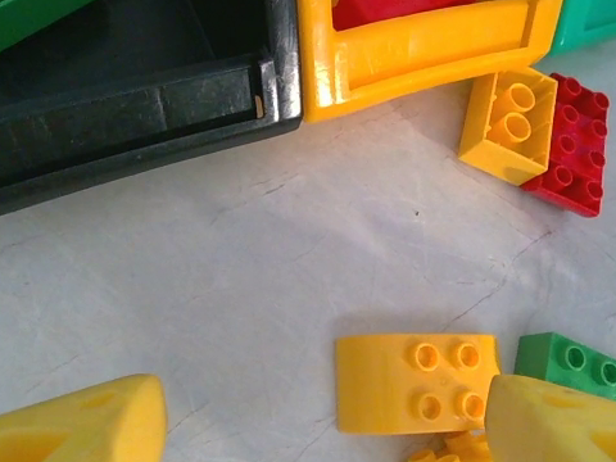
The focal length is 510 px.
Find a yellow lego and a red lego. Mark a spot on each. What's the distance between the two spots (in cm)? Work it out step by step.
Yellow lego: at (404, 384), depth ≈ 16.4 cm
Red lego: at (570, 185), depth ≈ 21.6 cm
Gap in the image plane ≈ 10.5 cm
Depth gap = 21.6 - 16.4 = 5.2 cm
Total distance = √(gap in the image plane² + depth gap²) = √(10.5² + 5.2²) = 11.7 cm
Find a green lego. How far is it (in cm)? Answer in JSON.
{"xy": [553, 358], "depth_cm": 18.6}
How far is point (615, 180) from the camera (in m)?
0.250
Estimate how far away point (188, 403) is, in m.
0.161
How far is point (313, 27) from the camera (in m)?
0.154
